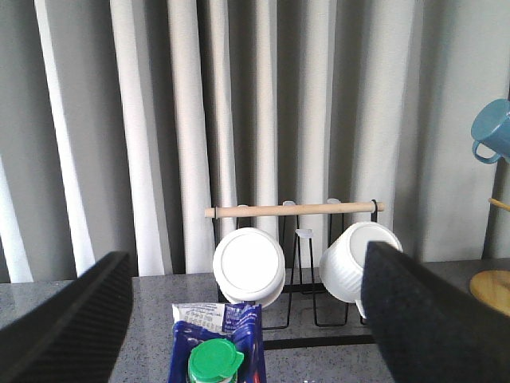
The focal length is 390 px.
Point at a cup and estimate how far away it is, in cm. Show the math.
Location: (491, 124)
Opposite edges: (490, 103), (490, 163)
Size in the image = 163 - 103 = 60 px
Physical size: about 8.6 cm
Distance = focal length * physical size / size in the image = 390 * 8.6 / 60 = 55.9 cm
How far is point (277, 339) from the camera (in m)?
0.53
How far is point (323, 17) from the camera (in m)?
0.56
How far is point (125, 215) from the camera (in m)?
0.70
